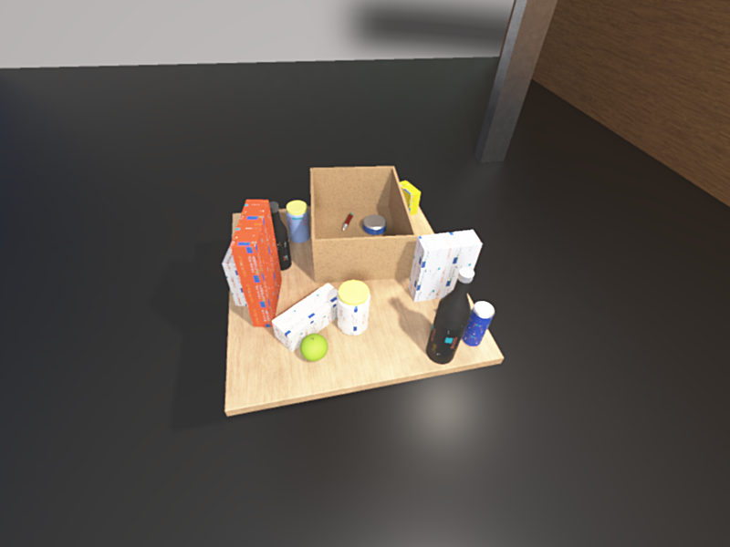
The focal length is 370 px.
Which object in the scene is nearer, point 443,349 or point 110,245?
point 443,349

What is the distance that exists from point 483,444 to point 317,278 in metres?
0.932

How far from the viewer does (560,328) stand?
182.8 centimetres

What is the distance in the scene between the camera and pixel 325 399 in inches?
59.74

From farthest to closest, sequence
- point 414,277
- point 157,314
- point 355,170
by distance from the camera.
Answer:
point 157,314 > point 355,170 > point 414,277

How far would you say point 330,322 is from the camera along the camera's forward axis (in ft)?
3.377

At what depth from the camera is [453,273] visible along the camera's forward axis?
1042mm

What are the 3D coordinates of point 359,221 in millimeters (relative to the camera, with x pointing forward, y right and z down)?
(1357, -22, -191)

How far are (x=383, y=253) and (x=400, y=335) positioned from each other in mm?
244

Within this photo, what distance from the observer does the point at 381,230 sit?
1.294 metres

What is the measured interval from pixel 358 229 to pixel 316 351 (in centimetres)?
56.1

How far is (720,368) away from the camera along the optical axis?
170.0 cm

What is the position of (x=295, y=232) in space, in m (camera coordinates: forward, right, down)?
(1.223, -0.233, -0.139)

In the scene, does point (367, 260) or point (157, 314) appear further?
point (157, 314)

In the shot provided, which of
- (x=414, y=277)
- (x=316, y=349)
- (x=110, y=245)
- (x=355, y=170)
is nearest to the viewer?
(x=316, y=349)

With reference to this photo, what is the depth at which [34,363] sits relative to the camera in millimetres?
1581

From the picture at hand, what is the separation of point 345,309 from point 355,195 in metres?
0.600

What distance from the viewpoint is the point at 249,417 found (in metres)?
1.454

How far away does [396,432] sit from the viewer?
1434 millimetres

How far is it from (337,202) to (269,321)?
1.937ft

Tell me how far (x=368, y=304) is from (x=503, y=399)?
0.955m

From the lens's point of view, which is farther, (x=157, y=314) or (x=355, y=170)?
(x=157, y=314)

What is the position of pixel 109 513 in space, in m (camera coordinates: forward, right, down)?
(1.210, -0.843, 0.795)
